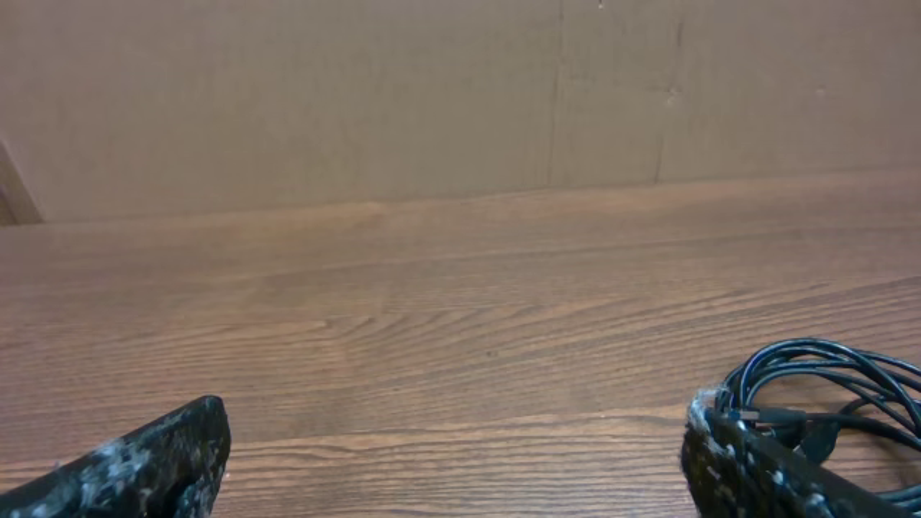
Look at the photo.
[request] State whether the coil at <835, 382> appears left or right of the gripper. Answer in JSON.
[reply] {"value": "right"}
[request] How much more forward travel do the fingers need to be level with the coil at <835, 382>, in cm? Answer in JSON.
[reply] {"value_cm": 17.6}
